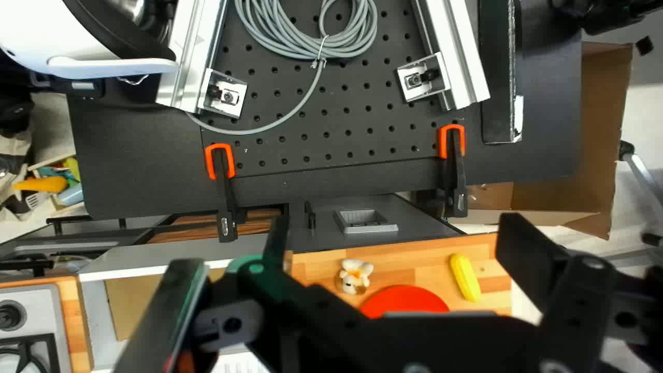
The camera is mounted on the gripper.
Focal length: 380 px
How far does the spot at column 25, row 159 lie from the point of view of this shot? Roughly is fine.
42 in or so.
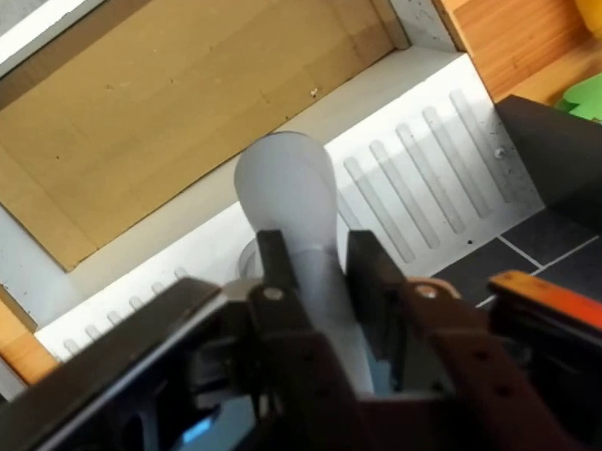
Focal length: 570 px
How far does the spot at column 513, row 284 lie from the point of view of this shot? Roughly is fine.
5 in or so.
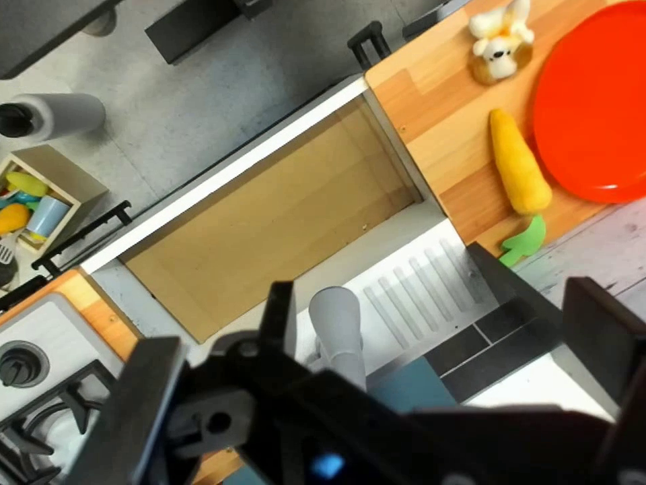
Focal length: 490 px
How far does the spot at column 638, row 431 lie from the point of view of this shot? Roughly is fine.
3 in or so.
